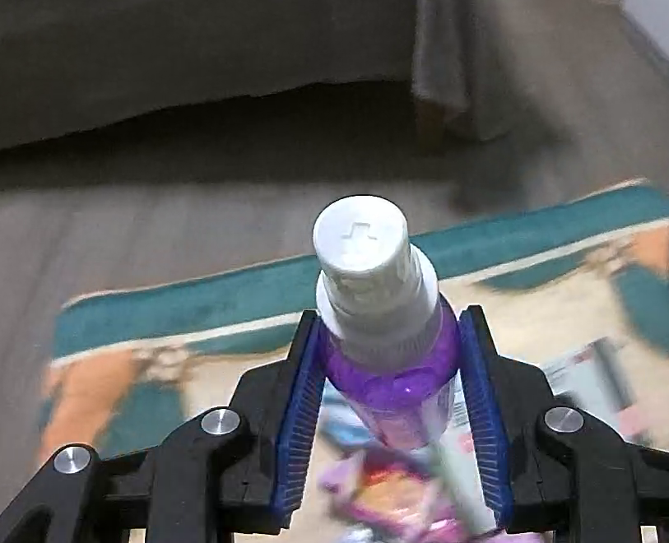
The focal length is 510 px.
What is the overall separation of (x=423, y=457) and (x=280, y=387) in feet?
0.59

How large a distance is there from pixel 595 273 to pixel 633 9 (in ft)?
3.59

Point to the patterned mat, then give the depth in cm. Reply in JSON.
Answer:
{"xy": [198, 317], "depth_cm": 34.7}

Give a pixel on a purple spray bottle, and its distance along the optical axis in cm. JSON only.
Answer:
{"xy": [387, 366], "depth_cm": 10.0}

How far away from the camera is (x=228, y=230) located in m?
0.74

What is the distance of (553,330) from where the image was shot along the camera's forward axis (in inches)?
12.31

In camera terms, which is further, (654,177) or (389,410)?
(654,177)

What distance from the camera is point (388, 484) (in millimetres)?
250

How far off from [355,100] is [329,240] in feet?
2.98

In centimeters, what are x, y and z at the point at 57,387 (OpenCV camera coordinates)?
(-20.3, 8.9, 32.4)

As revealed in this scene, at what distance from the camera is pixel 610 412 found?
24.3 centimetres

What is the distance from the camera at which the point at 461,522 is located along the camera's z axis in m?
0.21

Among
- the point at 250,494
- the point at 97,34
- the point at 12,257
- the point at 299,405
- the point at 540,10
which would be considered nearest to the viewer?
the point at 250,494

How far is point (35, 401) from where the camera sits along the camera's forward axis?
1.910 feet

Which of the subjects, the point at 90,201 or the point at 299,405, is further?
the point at 90,201

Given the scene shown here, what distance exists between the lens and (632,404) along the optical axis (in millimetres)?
269

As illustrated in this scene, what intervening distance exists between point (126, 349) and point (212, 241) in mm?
410

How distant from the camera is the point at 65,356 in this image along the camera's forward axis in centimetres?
34.0

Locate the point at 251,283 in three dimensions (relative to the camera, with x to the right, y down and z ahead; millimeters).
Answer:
(-59, 9, 360)
